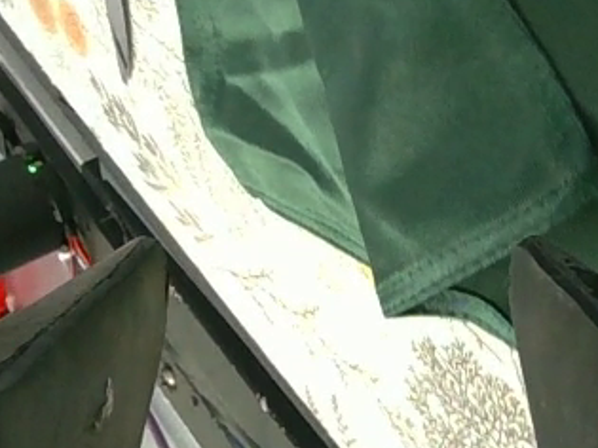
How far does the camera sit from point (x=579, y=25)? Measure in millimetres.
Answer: about 140mm
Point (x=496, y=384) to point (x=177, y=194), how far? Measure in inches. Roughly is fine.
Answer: about 7in
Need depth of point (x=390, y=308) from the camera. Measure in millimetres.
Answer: about 187mm
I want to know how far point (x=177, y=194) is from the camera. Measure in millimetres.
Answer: about 353mm
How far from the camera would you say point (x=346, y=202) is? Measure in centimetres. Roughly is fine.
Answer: about 22cm
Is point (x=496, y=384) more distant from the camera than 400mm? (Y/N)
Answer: N
